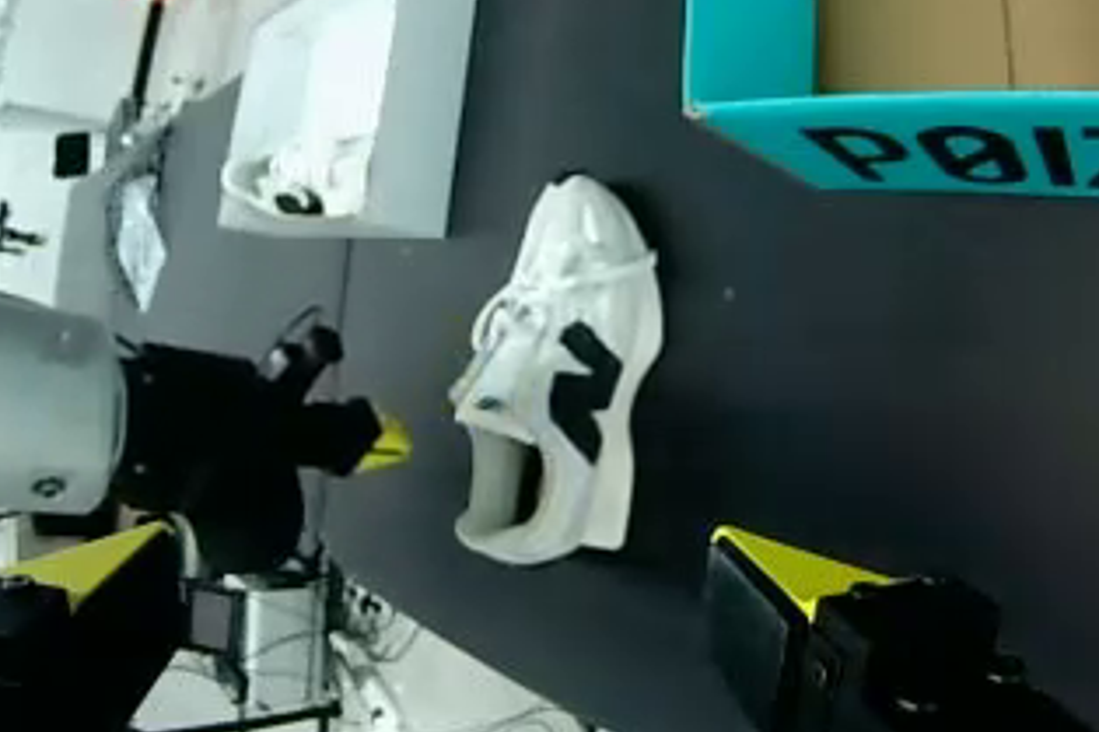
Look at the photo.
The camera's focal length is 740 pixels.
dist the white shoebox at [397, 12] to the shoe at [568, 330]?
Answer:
approx 0.375 m
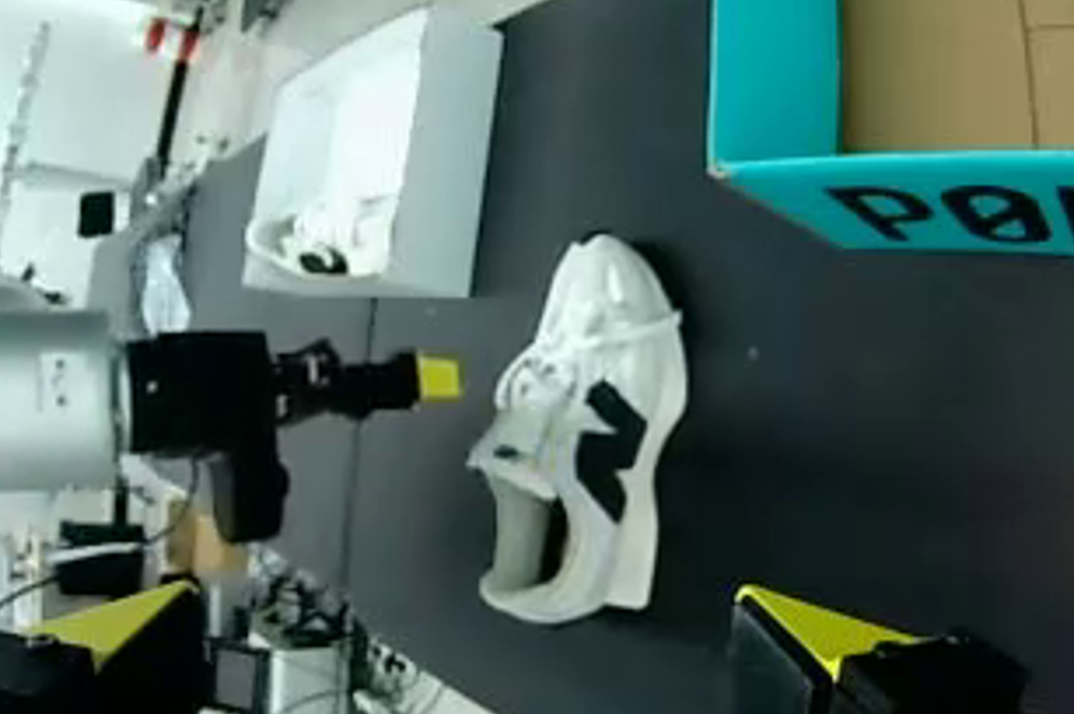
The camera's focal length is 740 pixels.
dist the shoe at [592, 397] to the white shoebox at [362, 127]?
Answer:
approx 0.586 m
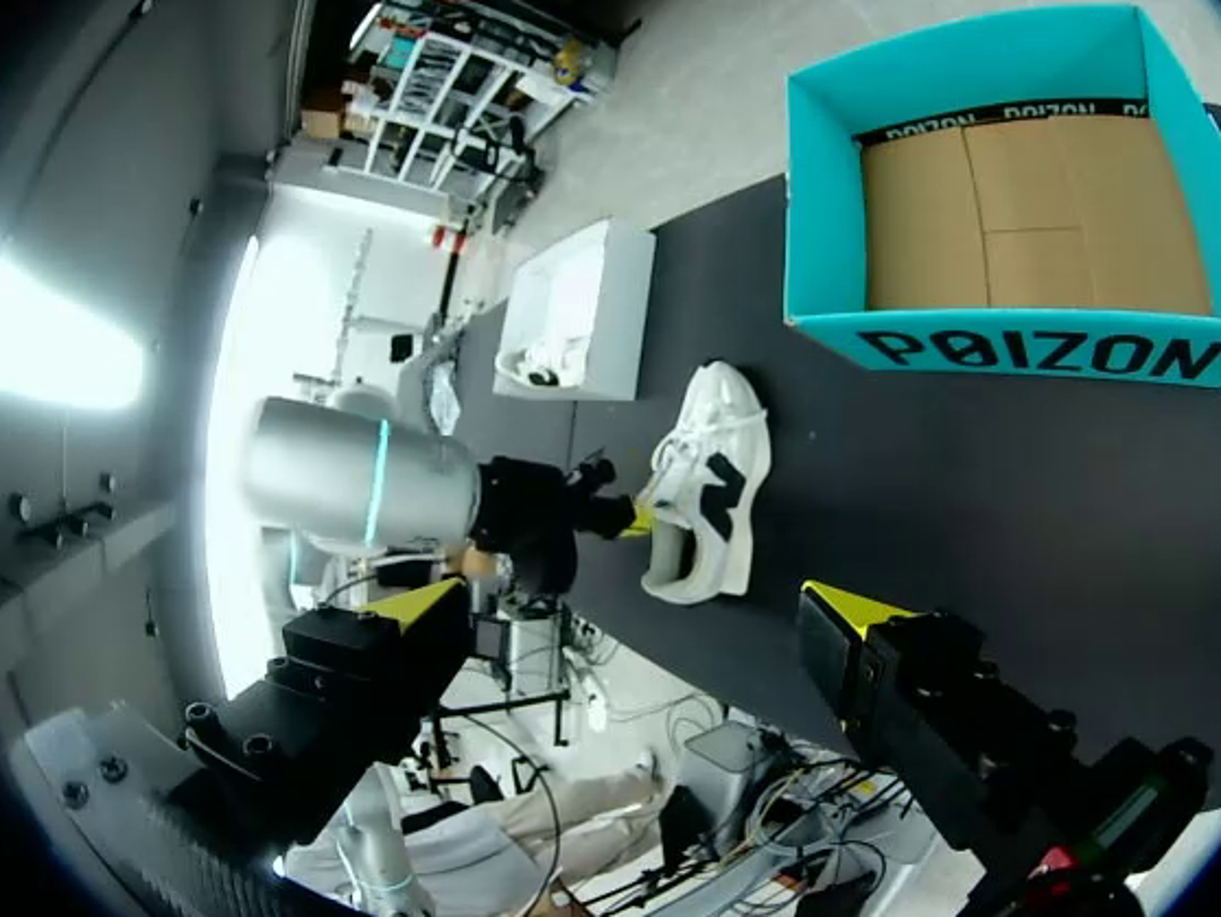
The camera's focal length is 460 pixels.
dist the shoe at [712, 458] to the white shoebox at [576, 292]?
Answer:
approx 0.548 m
